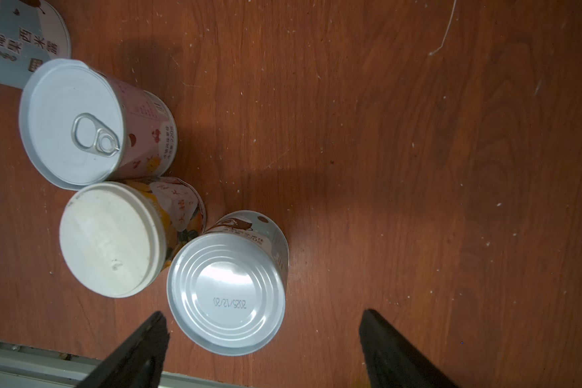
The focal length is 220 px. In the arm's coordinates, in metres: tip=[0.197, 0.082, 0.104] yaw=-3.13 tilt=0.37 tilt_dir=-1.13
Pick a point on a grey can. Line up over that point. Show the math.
Grey can: pixel (230, 287)
Going straight down, the gripper lands at: (270, 279)
Gap right in the picture ≈ -0.024 m
Gap up in the picture ≈ -0.008 m
Picture right, in the arm's axes = (cos(yaw), sin(yaw)) = (cos(-3.13), sin(-3.13)) = (-1.000, -0.012)
Picture up, in the arm's axes = (-sin(yaw), cos(yaw)) = (0.012, -1.000)
Move = gap right · picture right + gap up · picture up = -0.024 · (-1.000, -0.012) + (-0.008) · (0.012, -1.000) = (0.024, 0.008) m
New position = tip + move = (0.197, 0.082) + (0.024, 0.008) = (0.221, 0.090) m
Length of the move = √(0.024² + 0.008²) = 0.025 m
Lined up already (within 0.02 m)? 0.025 ≥ 0.02, so no
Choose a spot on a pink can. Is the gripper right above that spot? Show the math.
Pink can: pixel (74, 124)
Going straight down, the gripper lands at: (270, 279)
Gap right in the picture ≈ -0.123 m
Gap up in the picture ≈ 0.084 m
Picture right, in the arm's axes = (cos(yaw), sin(yaw)) = (cos(-3.13), sin(-3.13)) = (-1.000, -0.012)
Picture up, in the arm's axes = (-sin(yaw), cos(yaw)) = (0.012, -1.000)
Move = gap right · picture right + gap up · picture up = -0.123 · (-1.000, -0.012) + 0.084 · (0.012, -1.000) = (0.124, -0.083) m
New position = tip + move = (0.197, 0.082) + (0.124, -0.083) = (0.321, -0.001) m
Length of the move = √(0.124² + (-0.083)²) = 0.149 m
Lined up (within 0.02 m)? 0.149 ≥ 0.02, so no
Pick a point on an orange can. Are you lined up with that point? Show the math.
Orange can: pixel (112, 238)
Going straight down, the gripper lands at: (270, 279)
Gap right in the picture ≈ -0.089 m
Gap up in the picture ≈ 0.022 m
Picture right, in the arm's axes = (cos(yaw), sin(yaw)) = (cos(-3.13), sin(-3.13)) = (-1.000, -0.012)
Picture up, in the arm's axes = (-sin(yaw), cos(yaw)) = (0.012, -1.000)
Move = gap right · picture right + gap up · picture up = -0.089 · (-1.000, -0.012) + 0.022 · (0.012, -1.000) = (0.089, -0.021) m
New position = tip + move = (0.197, 0.082) + (0.089, -0.021) = (0.286, 0.061) m
Length of the move = √(0.089² + (-0.021)²) = 0.091 m
Lined up (within 0.02 m)? 0.091 ≥ 0.02, so no
